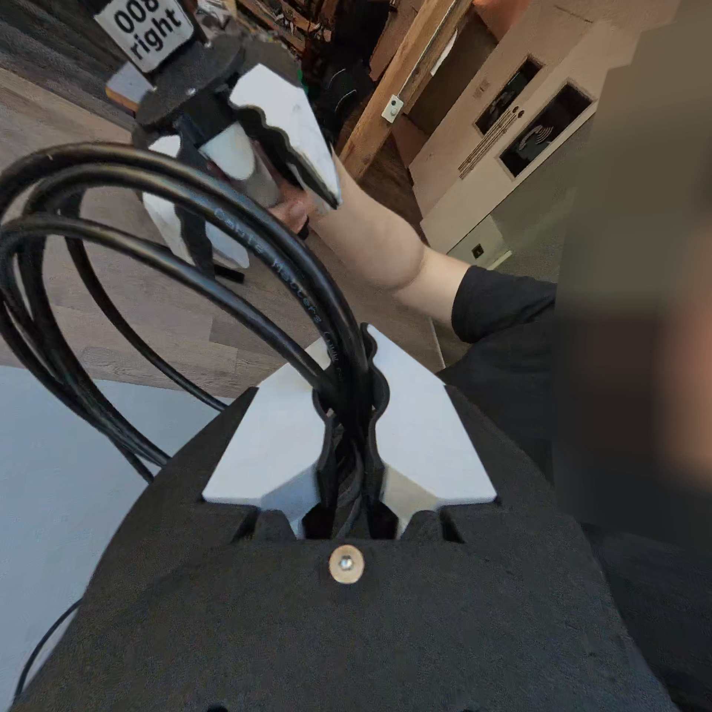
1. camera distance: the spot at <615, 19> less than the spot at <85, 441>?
No
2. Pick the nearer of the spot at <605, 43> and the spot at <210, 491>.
The spot at <210, 491>
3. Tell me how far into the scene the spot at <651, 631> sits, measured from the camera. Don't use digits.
Twenty-five centimetres
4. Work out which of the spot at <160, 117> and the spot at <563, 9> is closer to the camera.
The spot at <160, 117>
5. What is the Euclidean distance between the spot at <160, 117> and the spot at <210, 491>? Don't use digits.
Twenty centimetres
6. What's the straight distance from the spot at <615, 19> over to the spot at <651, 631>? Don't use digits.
Four hundred sixty-four centimetres
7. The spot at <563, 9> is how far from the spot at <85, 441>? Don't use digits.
Five hundred fifty-four centimetres
